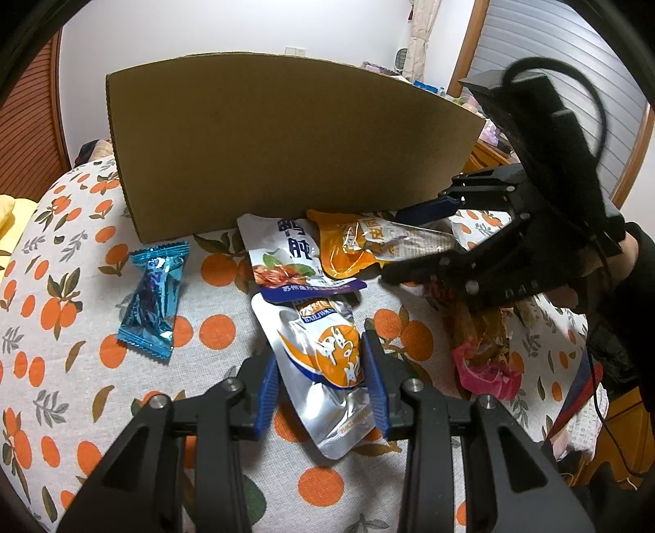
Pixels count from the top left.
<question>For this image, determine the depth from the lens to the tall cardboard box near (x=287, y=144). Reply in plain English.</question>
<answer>14.0 cm or so.</answer>
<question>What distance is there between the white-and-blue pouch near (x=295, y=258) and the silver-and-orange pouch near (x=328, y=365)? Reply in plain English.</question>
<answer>My estimate is 7.1 cm.</answer>
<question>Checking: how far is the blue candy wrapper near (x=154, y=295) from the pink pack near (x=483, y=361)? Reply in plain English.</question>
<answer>Close to 18.6 cm.</answer>
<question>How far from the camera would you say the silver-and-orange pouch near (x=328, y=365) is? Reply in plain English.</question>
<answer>Roughly 10.6 cm from the viewpoint.</answer>
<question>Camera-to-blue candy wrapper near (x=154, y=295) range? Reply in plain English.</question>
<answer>Approximately 10.7 cm.</answer>
